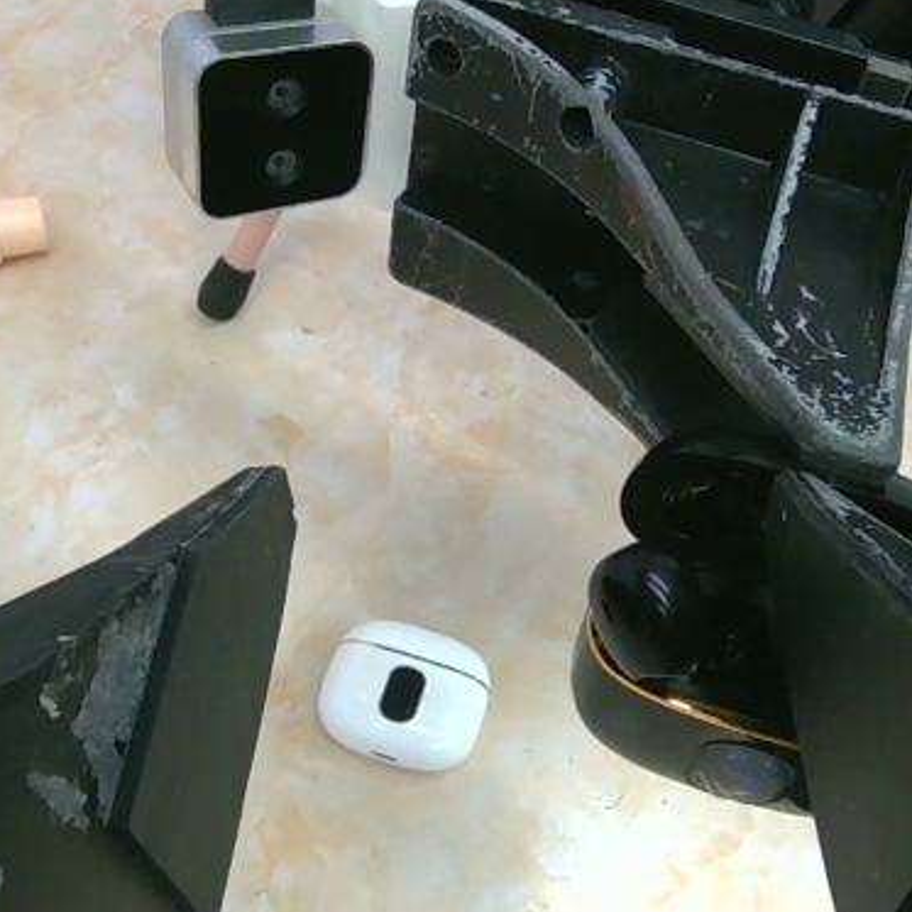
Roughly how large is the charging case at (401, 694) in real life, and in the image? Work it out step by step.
True span ≈ 5.2 cm
Endpoints: (329, 671), (480, 721)
Span in pixels = √((480 − 329)² + (721 − 671)²) = 159 px
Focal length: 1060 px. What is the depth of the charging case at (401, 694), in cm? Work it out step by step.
Depth = focal length × true span / span in pixels = 1060 × 5.2 / 159 = 34.7 cm
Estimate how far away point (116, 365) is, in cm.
44.2
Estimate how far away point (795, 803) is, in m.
0.15
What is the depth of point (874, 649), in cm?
10.2
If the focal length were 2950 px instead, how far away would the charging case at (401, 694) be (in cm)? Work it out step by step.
Depth = focal length × true span / span in pixels = 2950 × 5.2 / 159 = 96.5 cm
